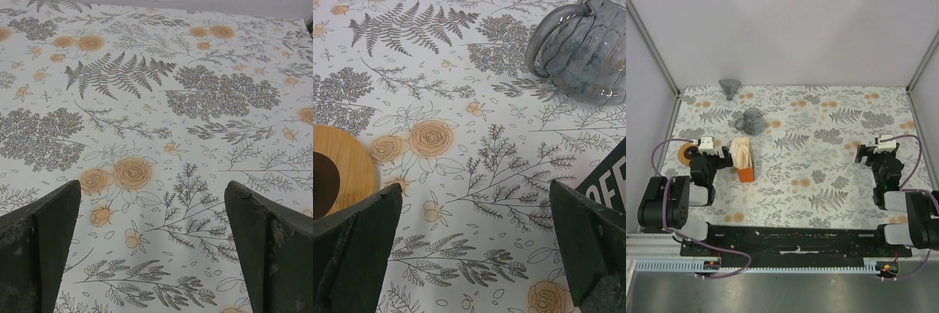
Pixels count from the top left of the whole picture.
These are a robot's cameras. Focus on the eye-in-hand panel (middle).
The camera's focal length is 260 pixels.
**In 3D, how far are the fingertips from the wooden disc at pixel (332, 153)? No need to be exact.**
13 centimeters

